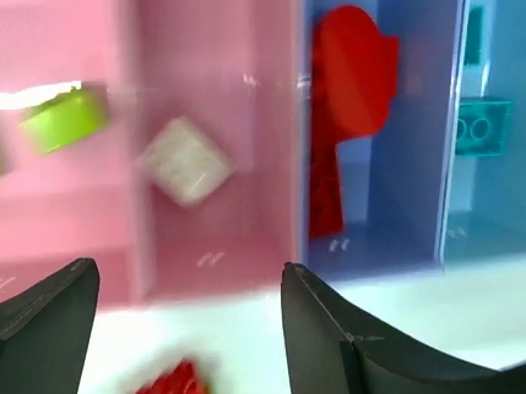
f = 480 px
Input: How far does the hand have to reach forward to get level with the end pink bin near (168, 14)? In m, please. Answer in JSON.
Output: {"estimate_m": 0.170}
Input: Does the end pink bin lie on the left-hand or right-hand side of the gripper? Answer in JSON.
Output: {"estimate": "left"}
